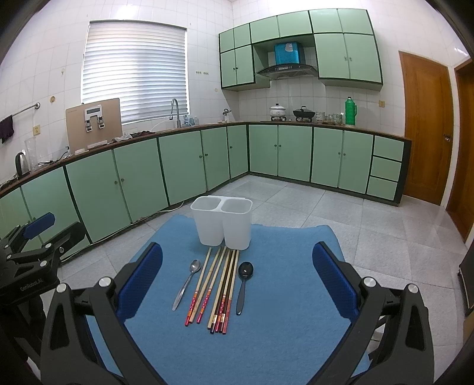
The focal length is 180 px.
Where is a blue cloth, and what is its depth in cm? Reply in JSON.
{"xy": [290, 325], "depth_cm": 26.2}
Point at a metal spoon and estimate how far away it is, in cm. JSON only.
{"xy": [195, 266], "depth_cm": 41.6}
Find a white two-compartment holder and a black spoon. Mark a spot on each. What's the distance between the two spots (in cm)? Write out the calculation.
White two-compartment holder: pixel (219, 217), depth ≈ 44.2 cm
Black spoon: pixel (246, 269), depth ≈ 39.4 cm
Difference in the image plane ≈ 13.3 cm
Depth difference = 44.2 - 39.4 = 4.8 cm
Total distance = sqrt(difference in the image plane^2 + depth difference^2) = sqrt(13.3^2 + 4.8^2) = 14.1 cm
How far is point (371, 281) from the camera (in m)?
0.065
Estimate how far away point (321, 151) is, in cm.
193.4
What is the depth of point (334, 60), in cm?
144.7
